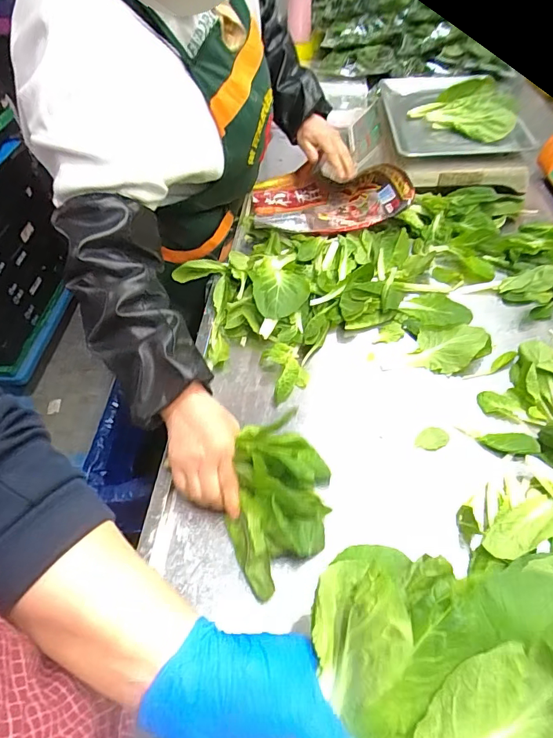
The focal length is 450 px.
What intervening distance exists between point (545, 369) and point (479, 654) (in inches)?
17.71

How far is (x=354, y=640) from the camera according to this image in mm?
274

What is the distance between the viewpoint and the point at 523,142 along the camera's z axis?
85.1cm

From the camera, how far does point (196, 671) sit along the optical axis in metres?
0.253

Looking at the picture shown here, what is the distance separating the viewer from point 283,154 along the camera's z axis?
0.974 metres

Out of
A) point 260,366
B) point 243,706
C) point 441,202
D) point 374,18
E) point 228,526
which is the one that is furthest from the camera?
point 374,18

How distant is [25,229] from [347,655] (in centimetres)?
170.1

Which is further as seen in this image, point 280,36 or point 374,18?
point 374,18

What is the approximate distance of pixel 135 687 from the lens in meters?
0.255

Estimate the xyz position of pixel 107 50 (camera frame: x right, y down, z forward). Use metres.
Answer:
(-0.230, -0.433, 0.614)

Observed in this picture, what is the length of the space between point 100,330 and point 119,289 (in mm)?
53

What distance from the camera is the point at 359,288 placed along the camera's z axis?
71.5 centimetres

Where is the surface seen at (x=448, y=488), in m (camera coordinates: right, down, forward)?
(0.228, 0.159, 0.597)

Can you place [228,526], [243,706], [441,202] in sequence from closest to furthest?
1. [243,706]
2. [228,526]
3. [441,202]

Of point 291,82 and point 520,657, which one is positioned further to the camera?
point 291,82

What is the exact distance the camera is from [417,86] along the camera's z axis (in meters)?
1.024

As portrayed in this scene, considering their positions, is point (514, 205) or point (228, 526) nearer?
point (228, 526)

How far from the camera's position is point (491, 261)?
0.779 m

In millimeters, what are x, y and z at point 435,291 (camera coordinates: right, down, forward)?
(261, -127, 741)

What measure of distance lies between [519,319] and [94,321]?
624 millimetres

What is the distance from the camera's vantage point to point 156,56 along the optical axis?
1.852 feet

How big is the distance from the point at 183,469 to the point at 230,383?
17.5 cm

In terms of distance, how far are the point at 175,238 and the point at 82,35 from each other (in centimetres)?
29.1
